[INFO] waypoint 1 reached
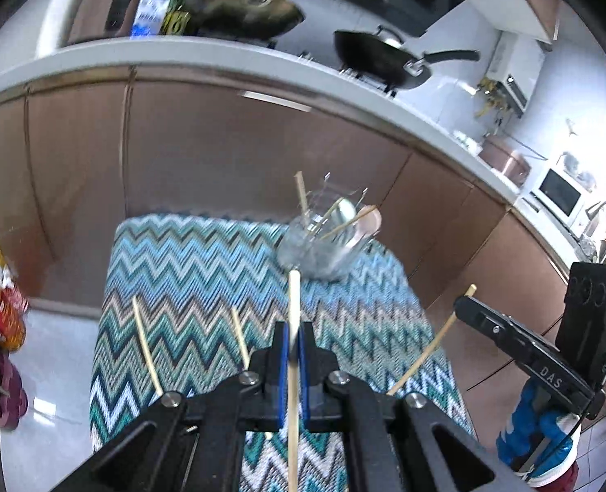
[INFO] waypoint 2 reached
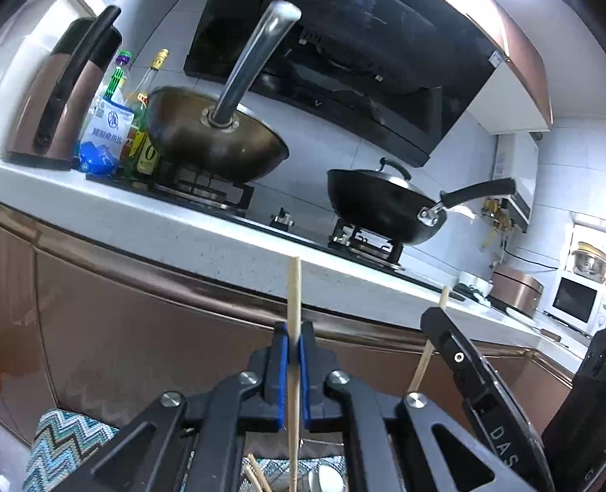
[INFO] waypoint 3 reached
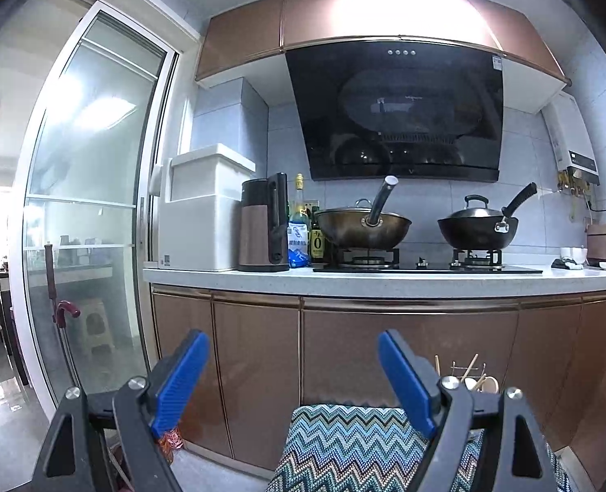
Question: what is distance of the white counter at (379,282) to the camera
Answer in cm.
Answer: Along the camera's viewing axis, the white counter at (379,282) is 53.0 cm out.

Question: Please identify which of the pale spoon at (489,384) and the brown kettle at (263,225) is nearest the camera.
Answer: Between the brown kettle at (263,225) and the pale spoon at (489,384), the nearer to the camera turns out to be the pale spoon.

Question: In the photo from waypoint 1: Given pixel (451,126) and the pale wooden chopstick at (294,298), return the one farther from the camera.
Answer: Comparing the pale wooden chopstick at (294,298) and pixel (451,126), the more distant object is pixel (451,126).

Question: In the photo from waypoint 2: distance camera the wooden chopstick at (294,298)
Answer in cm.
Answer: The range from the camera to the wooden chopstick at (294,298) is 11.8 cm.

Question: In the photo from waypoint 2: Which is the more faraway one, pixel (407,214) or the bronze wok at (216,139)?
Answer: Seen from the camera, of pixel (407,214) and the bronze wok at (216,139) the further one is pixel (407,214).

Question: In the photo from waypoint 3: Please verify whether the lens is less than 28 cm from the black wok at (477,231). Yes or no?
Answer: no

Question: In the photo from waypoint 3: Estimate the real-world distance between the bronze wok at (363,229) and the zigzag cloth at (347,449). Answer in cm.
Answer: From the bronze wok at (363,229) to the zigzag cloth at (347,449) it is 57.9 cm.

